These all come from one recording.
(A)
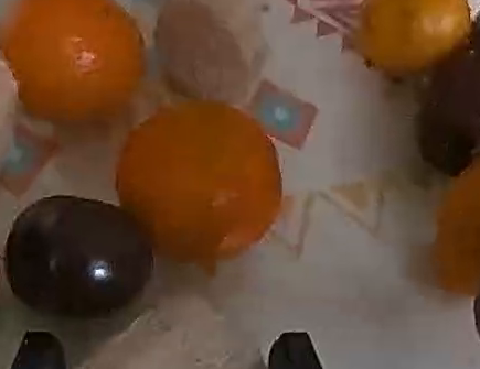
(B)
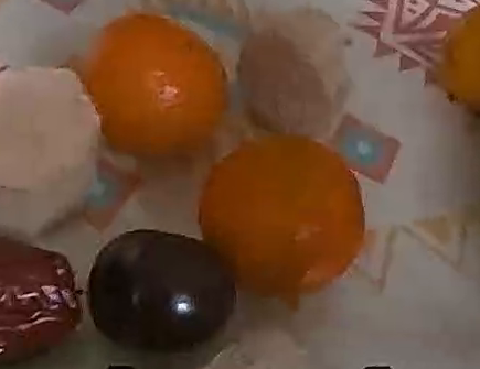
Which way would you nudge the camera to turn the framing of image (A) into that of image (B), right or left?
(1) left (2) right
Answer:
(1)
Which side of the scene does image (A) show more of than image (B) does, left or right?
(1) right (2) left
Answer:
(1)
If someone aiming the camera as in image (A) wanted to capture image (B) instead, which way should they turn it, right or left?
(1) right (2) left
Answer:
(2)
